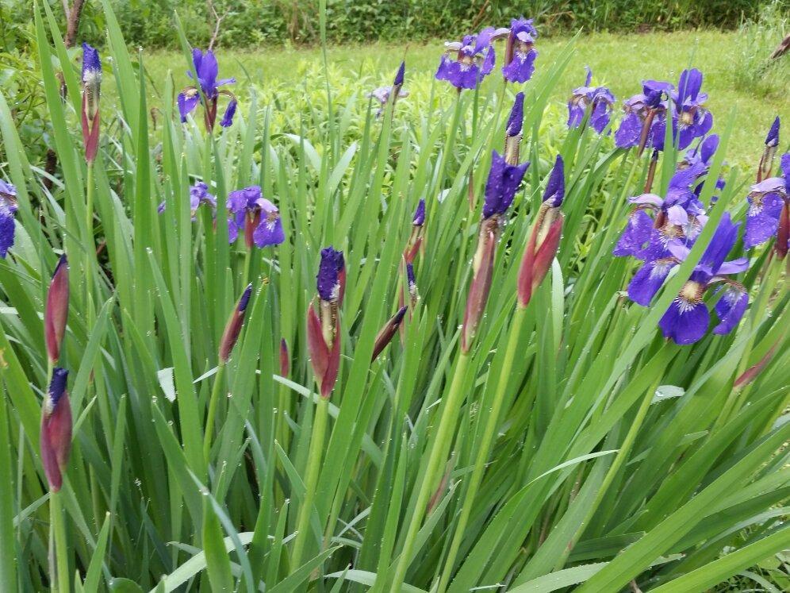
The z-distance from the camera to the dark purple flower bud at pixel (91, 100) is 669mm.
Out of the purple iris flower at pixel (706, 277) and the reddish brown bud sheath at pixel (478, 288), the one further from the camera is the purple iris flower.
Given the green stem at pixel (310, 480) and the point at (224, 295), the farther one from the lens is the point at (224, 295).
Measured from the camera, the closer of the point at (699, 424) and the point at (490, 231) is the point at (490, 231).
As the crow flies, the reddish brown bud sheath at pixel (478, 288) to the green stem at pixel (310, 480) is 126mm.
